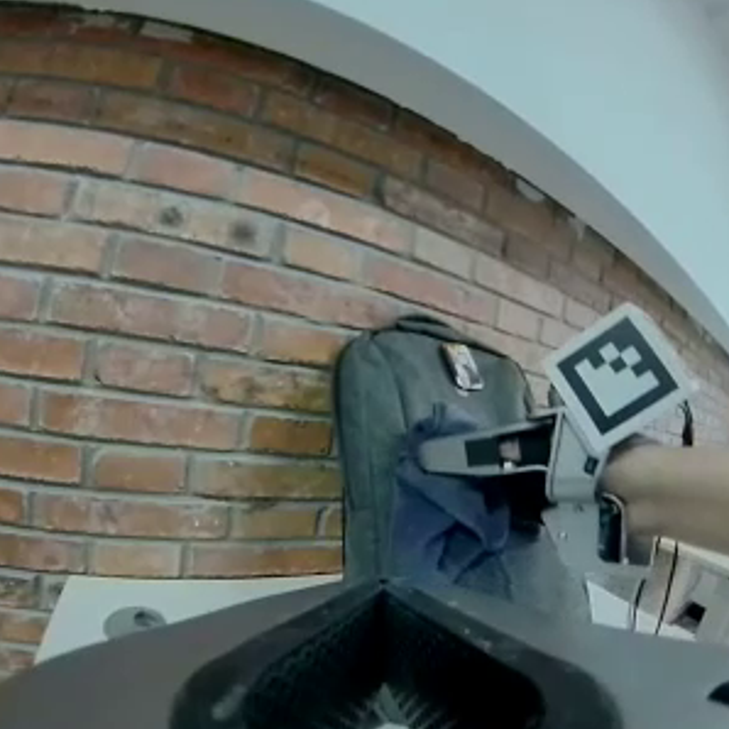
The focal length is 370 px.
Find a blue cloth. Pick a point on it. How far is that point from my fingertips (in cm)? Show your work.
Where the fingertips would meet: at (398, 572), depth ≈ 11.0 cm
Blue cloth: at (448, 532), depth ≈ 27.3 cm
Forward = object depth - fingertip depth = 27.3 - 11.0 = 16.3 cm
Right of the fingertips ≈ 5.1 cm
Down from the fingertips ≈ 4.7 cm
Distance = √(forward² + right² + down²) = √(16.3² + 5.1² + 4.7²) = 17.7 cm
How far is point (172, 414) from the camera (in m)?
0.39
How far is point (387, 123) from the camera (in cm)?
45.0
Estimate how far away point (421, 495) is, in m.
0.28
